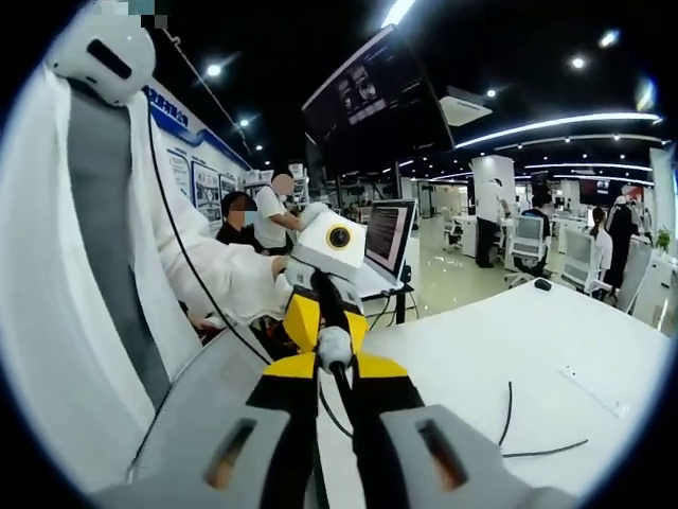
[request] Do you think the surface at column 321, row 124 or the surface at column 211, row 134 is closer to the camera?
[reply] surface at column 321, row 124
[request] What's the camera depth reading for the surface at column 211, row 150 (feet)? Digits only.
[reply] 8.4
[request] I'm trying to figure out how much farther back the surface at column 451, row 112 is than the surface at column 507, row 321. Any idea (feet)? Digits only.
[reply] 6.5
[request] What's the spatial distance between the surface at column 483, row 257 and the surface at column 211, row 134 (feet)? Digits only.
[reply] 15.2
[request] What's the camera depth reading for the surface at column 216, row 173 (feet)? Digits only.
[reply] 9.0
